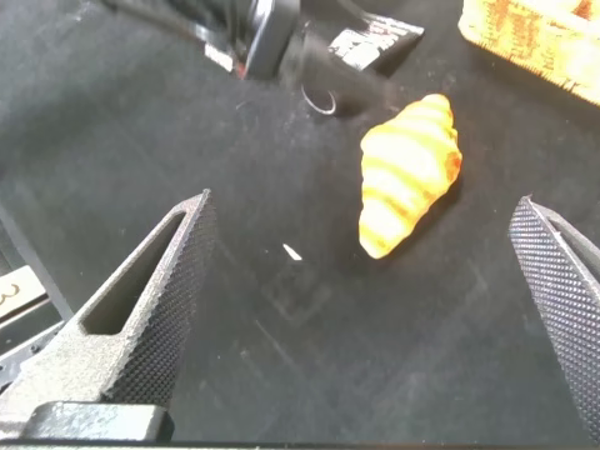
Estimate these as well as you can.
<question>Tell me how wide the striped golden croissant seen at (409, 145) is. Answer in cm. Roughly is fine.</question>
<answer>8 cm</answer>
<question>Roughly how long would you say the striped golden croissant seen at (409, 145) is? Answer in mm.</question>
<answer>123 mm</answer>
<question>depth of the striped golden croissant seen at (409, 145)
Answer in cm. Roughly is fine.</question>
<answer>32 cm</answer>
